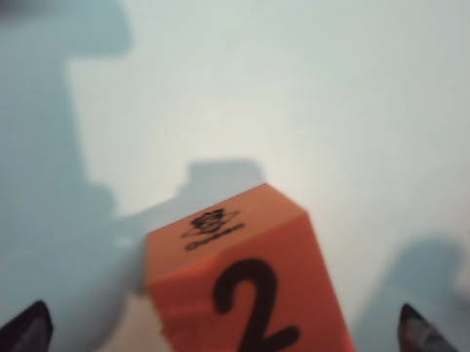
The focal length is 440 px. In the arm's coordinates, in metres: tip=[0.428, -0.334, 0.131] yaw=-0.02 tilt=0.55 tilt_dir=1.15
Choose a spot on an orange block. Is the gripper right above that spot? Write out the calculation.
Orange block: pixel (239, 285)
Going straight down, the gripper lands at: (205, 272)
Error right in the picture ≈ 0.010 m
Error up in the picture ≈ -0.005 m
Picture right, in the arm's axes = (cos(yaw), sin(yaw)) = (cos(-0.02), sin(-0.02)) = (1.000, -0.020)
Picture up, in the arm's axes = (-sin(yaw), cos(yaw)) = (0.020, 1.000)
Move = error right · picture right + error up · picture up = 0.010 · (1.000, -0.020) + (-0.005) · (0.020, 1.000) = (0.010, -0.005) m
Target = tip + move = (0.428, -0.334) + (0.010, -0.005) = (0.438, -0.339) m
Distance to move = √(0.010² + (-0.005)²) = 0.011 m
Lined up (within 0.02 m)? 0.011 < 0.02, so yes
